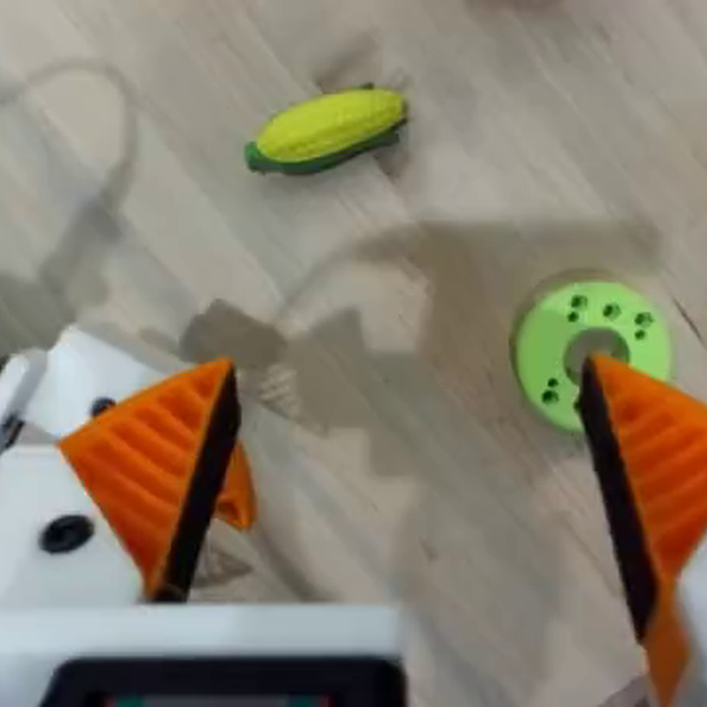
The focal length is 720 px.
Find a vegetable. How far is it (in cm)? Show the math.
Position in the image: (326, 130)
Opposite edges: (244, 158), (406, 104)
Size in the image = sqrt((406 - 244)^2 + (158 - 104)^2) = 171 px
True size ≈ 9.5 cm
Depth = focal length * true size / size in the image = 720 * 9.5 / 171 = 40.0 cm
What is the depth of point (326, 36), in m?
0.414
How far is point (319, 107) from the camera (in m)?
0.390
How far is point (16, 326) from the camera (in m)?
0.441
